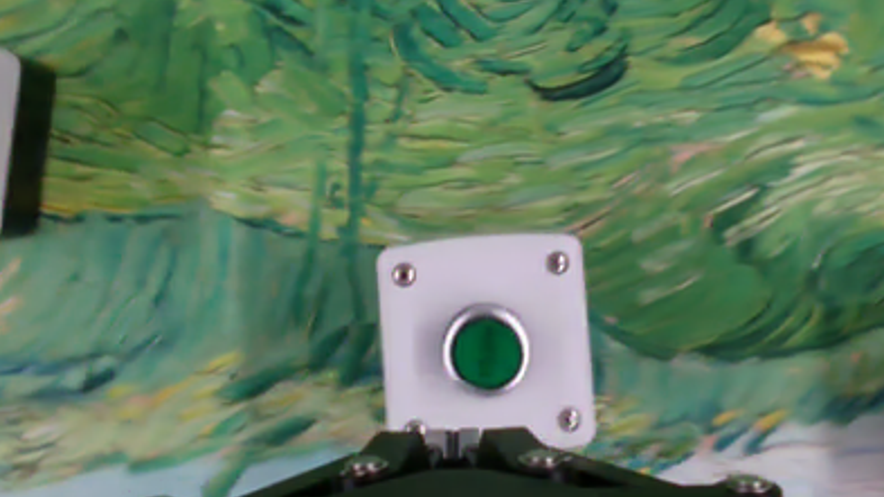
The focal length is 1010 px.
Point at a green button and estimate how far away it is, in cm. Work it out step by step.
Location: (489, 354)
Edges: (452, 341), (523, 365)
Apparent span = √((523 − 452)² + (365 − 341)²) = 75 px
Real span ≈ 2.4 cm
Depth = focal length × real span / apparent span = 1010 × 2.4 / 75 = 32.3 cm
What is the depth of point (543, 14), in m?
0.420
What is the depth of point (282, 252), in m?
0.417
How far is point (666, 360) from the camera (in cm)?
42.0
